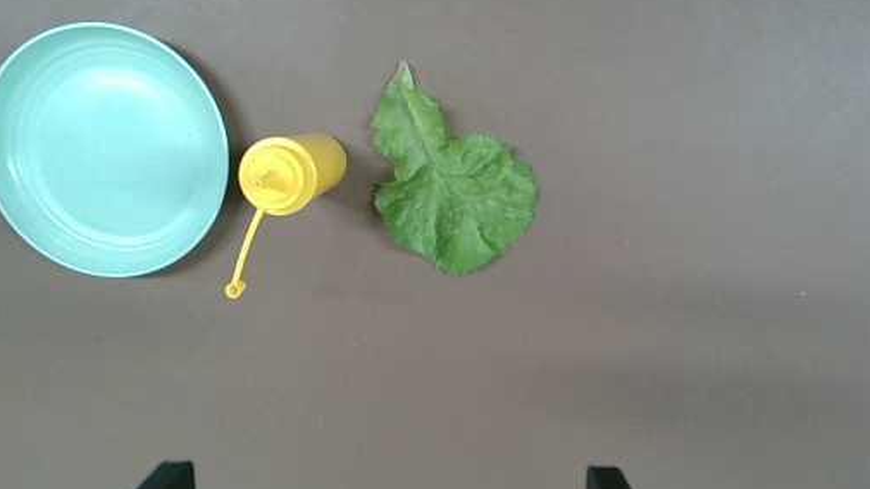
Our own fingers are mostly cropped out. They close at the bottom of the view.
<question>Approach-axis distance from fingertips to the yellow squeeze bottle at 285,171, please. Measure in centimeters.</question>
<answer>Estimated 24.0 centimetres.</answer>
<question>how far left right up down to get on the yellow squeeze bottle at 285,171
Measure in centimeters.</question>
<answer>Move the gripper 7.8 centimetres left and 7.2 centimetres up.</answer>
